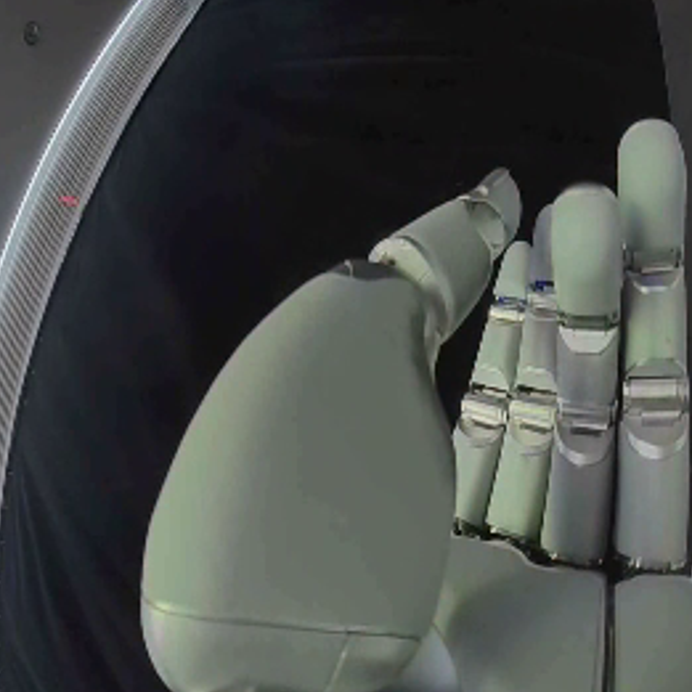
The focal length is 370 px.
I need to know: is the point at (510, 144) over 10 inches from the camera? (yes/no)
=> Yes.
how far is it the point at (364, 102) to the point at (483, 133)
=> Around 11.7 inches.
How far does the camera sit from the point at (340, 86)?
=> Around 32.6 inches.
